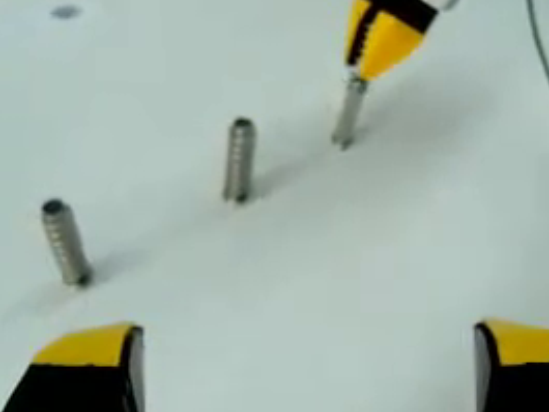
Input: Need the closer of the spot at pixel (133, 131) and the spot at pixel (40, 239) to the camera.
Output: the spot at pixel (40, 239)
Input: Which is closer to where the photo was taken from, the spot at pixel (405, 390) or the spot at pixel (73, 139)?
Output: the spot at pixel (405, 390)
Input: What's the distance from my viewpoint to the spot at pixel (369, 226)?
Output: 277 millimeters
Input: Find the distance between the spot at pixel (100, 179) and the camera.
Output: 273 millimeters
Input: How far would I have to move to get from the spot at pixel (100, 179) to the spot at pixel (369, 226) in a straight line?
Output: 177 millimeters
